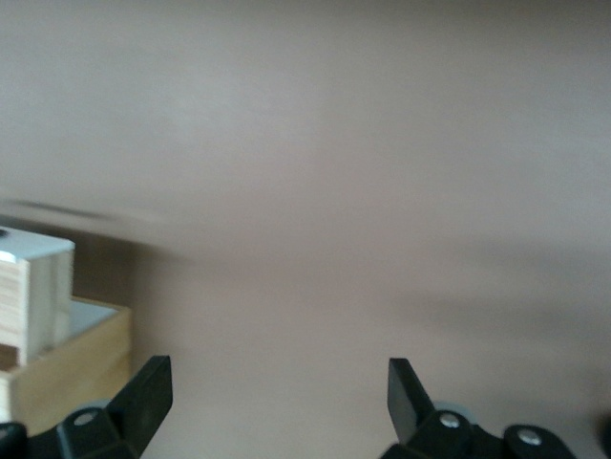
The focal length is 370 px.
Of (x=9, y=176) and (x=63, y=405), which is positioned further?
(x=9, y=176)

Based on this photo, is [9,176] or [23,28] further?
[9,176]

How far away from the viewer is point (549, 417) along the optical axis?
19.93 inches

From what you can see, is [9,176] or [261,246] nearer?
[261,246]

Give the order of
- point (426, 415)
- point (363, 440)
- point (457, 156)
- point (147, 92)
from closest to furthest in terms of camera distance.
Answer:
point (426, 415) < point (457, 156) < point (147, 92) < point (363, 440)

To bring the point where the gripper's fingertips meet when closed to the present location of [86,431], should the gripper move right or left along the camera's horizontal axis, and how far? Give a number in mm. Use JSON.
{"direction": "left", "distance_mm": 50}

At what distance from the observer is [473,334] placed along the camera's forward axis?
50.3 cm

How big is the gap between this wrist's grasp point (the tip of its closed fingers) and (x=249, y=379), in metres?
0.452

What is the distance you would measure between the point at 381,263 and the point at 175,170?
0.322 meters

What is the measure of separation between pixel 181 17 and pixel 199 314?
42.1 cm

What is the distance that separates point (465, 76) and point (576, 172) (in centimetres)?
17.9

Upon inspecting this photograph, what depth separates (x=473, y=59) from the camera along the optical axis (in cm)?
44.3

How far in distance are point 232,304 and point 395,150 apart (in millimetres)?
322

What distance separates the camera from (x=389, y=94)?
1.528 ft

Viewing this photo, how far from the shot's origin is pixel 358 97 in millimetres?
473

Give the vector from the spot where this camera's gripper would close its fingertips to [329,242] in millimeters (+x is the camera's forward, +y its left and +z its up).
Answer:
(350, -41, 44)

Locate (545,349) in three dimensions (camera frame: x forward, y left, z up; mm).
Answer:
(490, -319, -159)

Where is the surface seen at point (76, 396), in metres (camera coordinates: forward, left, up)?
(0.490, 0.310, -0.221)

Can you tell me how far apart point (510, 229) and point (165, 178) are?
47.7cm

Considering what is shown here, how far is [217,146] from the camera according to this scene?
1.692 ft

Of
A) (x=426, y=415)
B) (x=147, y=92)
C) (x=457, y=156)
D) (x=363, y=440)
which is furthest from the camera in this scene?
(x=363, y=440)

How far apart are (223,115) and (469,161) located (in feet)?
1.080

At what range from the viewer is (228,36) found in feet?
1.594

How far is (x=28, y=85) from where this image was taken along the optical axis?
1.792 feet

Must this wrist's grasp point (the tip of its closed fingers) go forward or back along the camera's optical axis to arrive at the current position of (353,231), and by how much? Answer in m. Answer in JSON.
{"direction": "forward", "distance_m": 0.341}

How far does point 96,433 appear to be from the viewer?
0.100 m

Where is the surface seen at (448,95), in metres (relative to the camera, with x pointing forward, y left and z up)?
(0.454, -0.173, 0.168)
